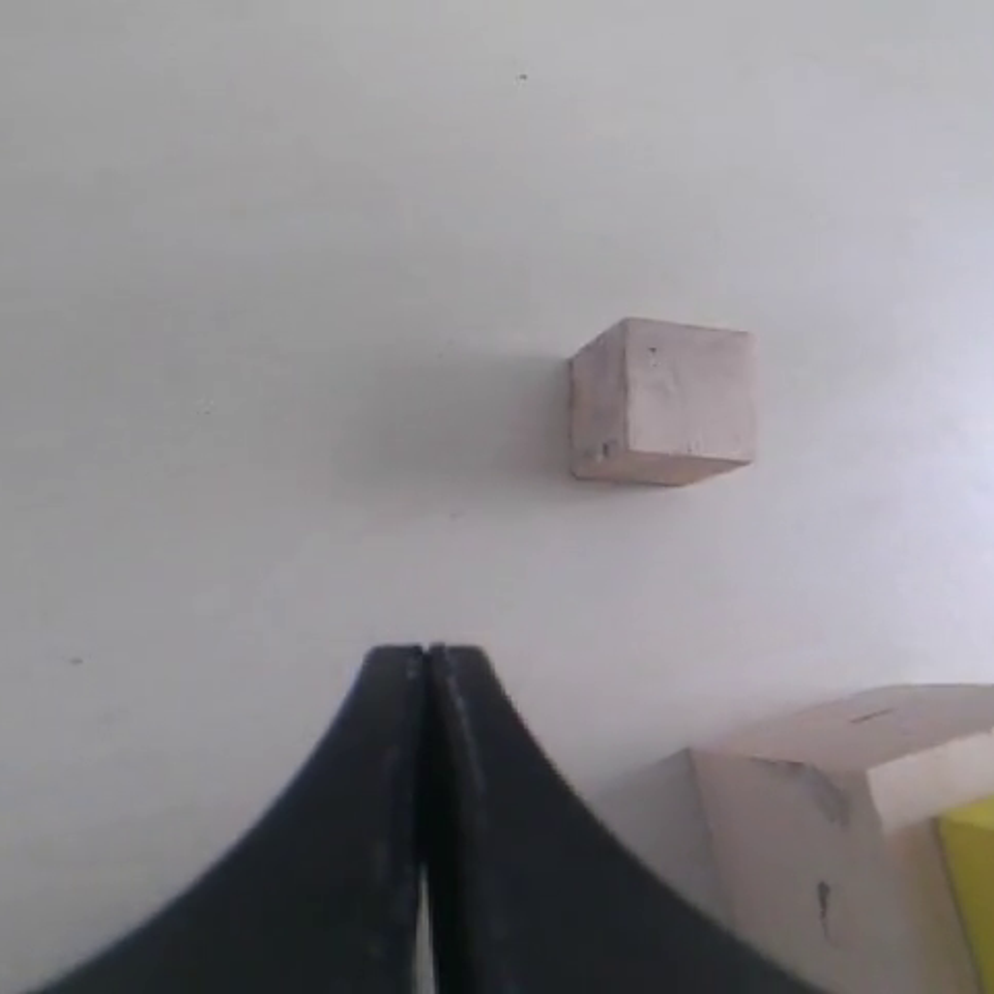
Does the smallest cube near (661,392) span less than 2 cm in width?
no

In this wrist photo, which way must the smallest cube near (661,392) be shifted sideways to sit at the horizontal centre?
left

